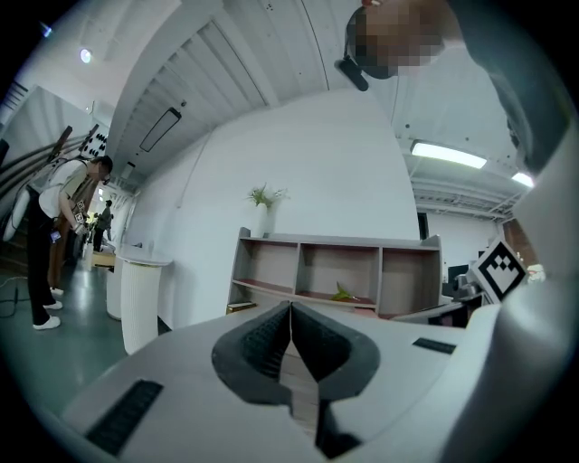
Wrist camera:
- Can you tell how far the surface at column 242, row 207 is from the camera? Use a full sentence.
- Judging by eye, the surface at column 242, row 207 is 90.6 cm from the camera.
- Tell me the distance from the viewpoint to the surface at column 384, row 196. Use a full sentence.
- The z-distance from the camera to the surface at column 384, row 196 is 60.8 cm.
- Which one is closer to the lens, the surface at column 258, row 181 or the surface at column 173, row 254, in this image? Use a full sentence.
- Weighing the surface at column 258, row 181 against the surface at column 173, row 254 for camera distance, the nearer is the surface at column 258, row 181.
- Tell me how far into the scene the surface at column 225, row 194 sits, measured from the camera. Use a full sentence.
- The surface at column 225, row 194 has a depth from the camera of 101.4 cm.
- What depth does the camera see the surface at column 236, row 182 at? Use a full sentence.
- The image puts the surface at column 236, row 182 at a depth of 101.0 cm.
- Quick one: depth of the surface at column 296, row 126? Use a full sentence.
- The distance from the camera to the surface at column 296, row 126 is 97.4 cm.
